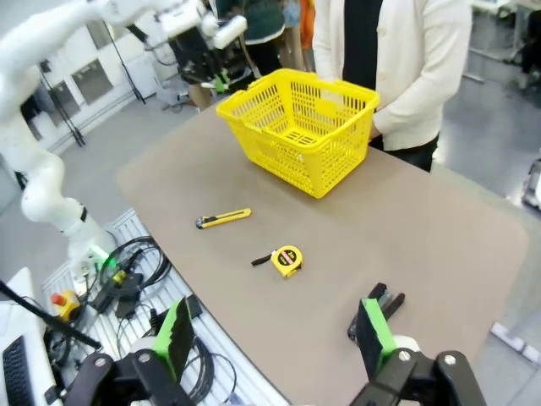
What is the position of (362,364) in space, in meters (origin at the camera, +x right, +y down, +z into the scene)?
(0.155, 0.263, 0.459)

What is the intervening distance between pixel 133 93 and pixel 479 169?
4254 mm

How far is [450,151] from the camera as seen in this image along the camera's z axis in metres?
1.968

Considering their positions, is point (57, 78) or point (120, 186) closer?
point (120, 186)

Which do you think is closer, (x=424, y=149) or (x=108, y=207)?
(x=424, y=149)

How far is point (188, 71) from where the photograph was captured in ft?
1.825

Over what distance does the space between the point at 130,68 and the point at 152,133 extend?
1314 millimetres

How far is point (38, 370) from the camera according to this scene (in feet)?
2.086

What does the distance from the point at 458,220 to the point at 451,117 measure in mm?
2169

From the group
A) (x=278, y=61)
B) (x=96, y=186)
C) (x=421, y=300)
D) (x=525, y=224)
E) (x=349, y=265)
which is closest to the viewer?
(x=421, y=300)

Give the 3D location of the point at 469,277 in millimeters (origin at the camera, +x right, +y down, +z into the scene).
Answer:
(389, 134, 502)

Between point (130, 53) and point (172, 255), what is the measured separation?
3.891m

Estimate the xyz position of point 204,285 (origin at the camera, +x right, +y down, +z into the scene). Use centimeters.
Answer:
(-14.4, 16.5, 64.0)

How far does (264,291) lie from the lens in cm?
60.0

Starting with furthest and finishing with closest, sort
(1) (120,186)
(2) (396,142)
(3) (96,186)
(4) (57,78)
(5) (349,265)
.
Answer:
(4) (57,78) → (3) (96,186) → (1) (120,186) → (2) (396,142) → (5) (349,265)

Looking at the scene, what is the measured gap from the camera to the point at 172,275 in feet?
2.824

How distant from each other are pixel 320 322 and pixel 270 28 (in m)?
1.949

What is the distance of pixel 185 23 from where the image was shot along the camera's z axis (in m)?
0.447

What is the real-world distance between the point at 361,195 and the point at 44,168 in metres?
0.853

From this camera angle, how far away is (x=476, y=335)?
427 mm

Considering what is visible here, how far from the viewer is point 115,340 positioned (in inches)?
29.29

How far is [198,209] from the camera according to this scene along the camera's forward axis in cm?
80.2

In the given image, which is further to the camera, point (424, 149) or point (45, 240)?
point (45, 240)
